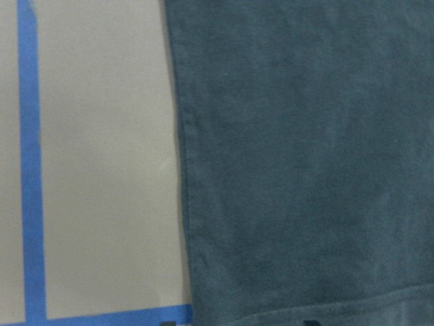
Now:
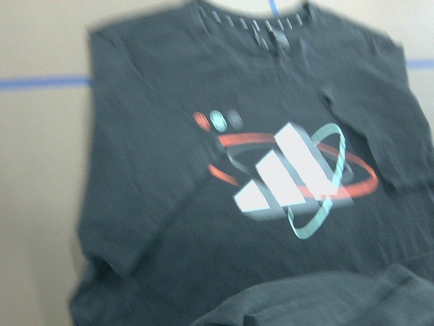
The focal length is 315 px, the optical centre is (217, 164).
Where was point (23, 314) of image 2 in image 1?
[89, 15]
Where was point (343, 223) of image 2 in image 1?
out of view
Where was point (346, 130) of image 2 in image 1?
out of view
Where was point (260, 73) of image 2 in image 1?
out of view
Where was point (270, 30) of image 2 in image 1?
out of view
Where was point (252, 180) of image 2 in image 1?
out of view
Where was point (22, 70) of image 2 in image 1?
out of view
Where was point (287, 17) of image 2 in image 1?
out of view
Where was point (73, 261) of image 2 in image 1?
out of view
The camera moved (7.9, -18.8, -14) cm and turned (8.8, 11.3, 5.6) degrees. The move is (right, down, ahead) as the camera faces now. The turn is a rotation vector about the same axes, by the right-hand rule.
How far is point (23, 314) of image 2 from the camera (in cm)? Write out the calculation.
Match in image 1: (89, 15)
Lens distortion: small
Without the rotation = (89, 15) rotated by (-8.8, -11.3, -5.6) degrees = (7, 75)
Parallax in y = 75 - 314 = -239 px
Pixels from centre = 75 - 164 = -89 px
Depth = (focal length * move down - pixels from centre * move ahead) / parallax = (315 * (-18.8) - (-89) * (-14)) / (-239) = (-5922 - 1246) / (-239) = -7168 / (-239) = 30.0 cm
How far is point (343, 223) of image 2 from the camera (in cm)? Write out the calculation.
Match in image 1: out of view, so can't triangulate
Depth ≈ 41.8 cm
